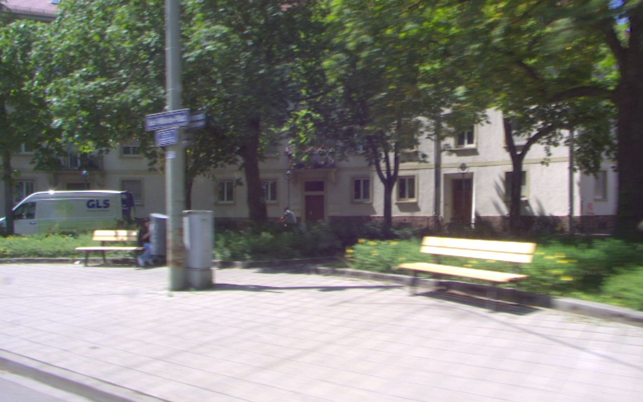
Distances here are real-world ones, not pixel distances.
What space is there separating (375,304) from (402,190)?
26623 millimetres

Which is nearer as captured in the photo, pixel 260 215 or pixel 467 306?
pixel 467 306

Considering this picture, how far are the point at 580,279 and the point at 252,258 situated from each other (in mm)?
7403

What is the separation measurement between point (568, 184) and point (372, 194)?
11.7m

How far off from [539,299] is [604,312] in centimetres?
93

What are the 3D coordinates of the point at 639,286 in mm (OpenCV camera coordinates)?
(3847, 999, 5537)

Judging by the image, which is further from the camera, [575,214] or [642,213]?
[575,214]

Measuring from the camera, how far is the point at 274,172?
33447mm

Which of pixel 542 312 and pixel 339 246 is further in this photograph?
pixel 339 246

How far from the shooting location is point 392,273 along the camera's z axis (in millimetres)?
8843

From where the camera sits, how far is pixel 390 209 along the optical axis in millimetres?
27186

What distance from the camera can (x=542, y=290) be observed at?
647cm

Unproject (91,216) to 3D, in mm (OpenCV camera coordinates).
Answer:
(-10079, 712, 23048)

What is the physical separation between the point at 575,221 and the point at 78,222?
24.1 metres

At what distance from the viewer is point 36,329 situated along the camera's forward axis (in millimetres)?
6696

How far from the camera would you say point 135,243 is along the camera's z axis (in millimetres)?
13547

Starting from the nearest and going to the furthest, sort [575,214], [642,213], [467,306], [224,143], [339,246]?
[467,306]
[642,213]
[339,246]
[224,143]
[575,214]

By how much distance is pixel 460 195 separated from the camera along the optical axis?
2943 centimetres

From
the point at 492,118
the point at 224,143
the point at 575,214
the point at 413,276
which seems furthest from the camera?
the point at 492,118

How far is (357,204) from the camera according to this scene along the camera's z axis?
104ft

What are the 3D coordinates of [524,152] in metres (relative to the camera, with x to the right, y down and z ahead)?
(9.75, -2.28, 22.83)

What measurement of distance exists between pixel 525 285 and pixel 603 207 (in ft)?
75.7

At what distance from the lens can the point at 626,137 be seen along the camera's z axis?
388 inches
